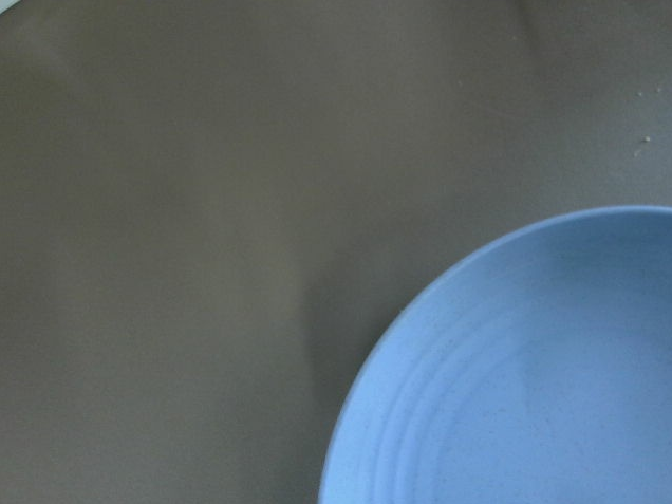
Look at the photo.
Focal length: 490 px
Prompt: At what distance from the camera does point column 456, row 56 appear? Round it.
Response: 8 inches.

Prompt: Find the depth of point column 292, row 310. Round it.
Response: 8 inches.

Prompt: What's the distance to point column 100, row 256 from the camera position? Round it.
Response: 8 inches.

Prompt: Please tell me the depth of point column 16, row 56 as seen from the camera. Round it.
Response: 8 inches.

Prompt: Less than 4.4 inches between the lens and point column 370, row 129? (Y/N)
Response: N.

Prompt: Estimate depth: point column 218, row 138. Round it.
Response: 8 inches.

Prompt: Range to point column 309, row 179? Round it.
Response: 8 inches.

